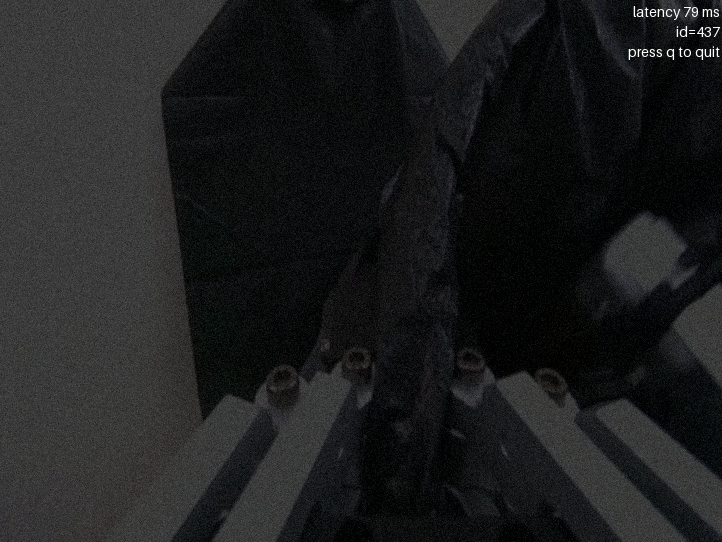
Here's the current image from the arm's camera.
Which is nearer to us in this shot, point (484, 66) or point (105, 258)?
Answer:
point (484, 66)
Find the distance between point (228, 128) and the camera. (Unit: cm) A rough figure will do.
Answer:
32
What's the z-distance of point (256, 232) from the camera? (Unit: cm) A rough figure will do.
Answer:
35
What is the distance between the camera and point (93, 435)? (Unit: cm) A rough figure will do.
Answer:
35
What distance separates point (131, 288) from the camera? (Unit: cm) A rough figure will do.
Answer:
33
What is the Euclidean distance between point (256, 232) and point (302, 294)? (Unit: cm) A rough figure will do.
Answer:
7
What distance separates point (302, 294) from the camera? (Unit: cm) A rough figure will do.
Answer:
37
